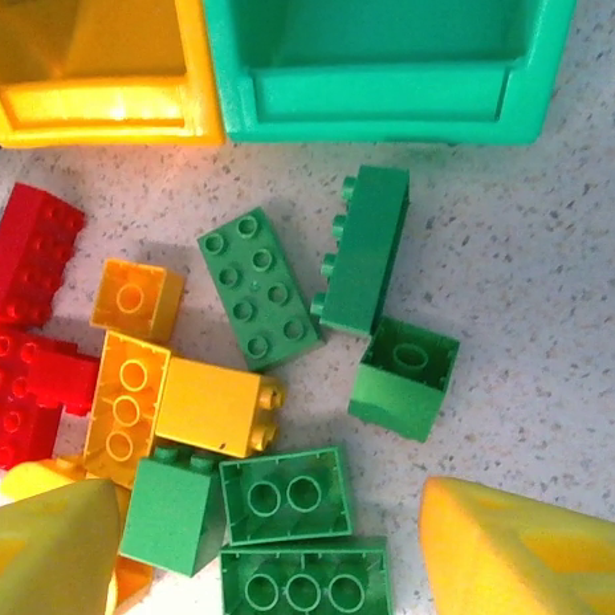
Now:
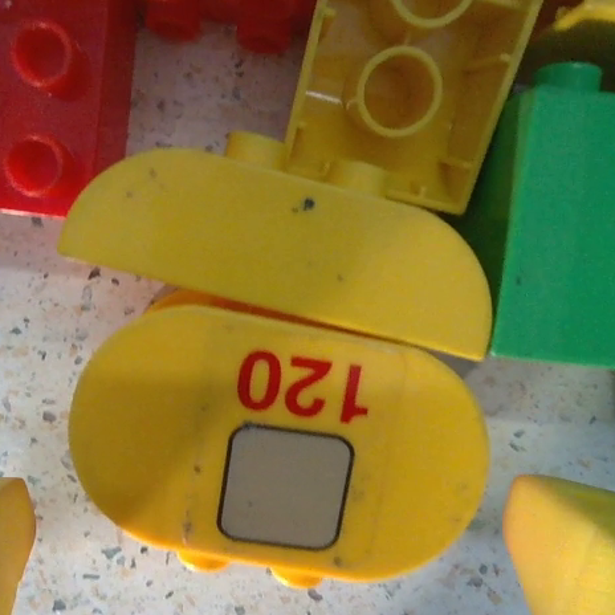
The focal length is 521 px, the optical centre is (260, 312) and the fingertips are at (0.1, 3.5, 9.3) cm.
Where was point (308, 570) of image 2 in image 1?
out of view
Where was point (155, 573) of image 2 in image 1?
out of view
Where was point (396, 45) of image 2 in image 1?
[117, 431]
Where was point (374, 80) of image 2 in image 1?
[115, 439]
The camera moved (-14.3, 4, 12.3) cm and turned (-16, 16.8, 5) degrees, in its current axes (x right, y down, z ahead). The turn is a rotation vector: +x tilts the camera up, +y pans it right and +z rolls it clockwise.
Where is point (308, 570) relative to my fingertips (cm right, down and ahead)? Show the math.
Match in image 1: out of view, so can't triangulate
Estimated depth: about 8.0 cm
Right of the camera = (x - centre x) * depth / focal length = (308 - 260) * 8.0 / 521 = 0.7 cm
Down from the camera = (y - centre y) * depth / focal length = (570 - 312) * 8.0 / 521 = 4.0 cm
Offset = (right, down, depth) - fingertips = (0.7, 4.0, 8.0) - (0.1, 3.5, 9.3) = (0.6, 0.5, -1.3) cm
Between the fingers? yes
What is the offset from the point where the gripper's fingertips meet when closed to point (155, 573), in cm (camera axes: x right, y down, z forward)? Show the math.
Match in image 1: out of view, so can't triangulate
Estimated depth: about 11.4 cm
Right of the camera = (x - centre x) * depth / focal length = (155 - 260) * 11.4 / 521 = -2.3 cm
Down from the camera = (y - centre y) * depth / focal length = (573 - 312) * 11.4 / 521 = 5.7 cm
Offset = (right, down, depth) - fingertips = (-2.3, 5.7, 11.4) - (0.1, 3.5, 9.3) = (-2.4, 2.2, 2.1) cm
Between the fingers? no
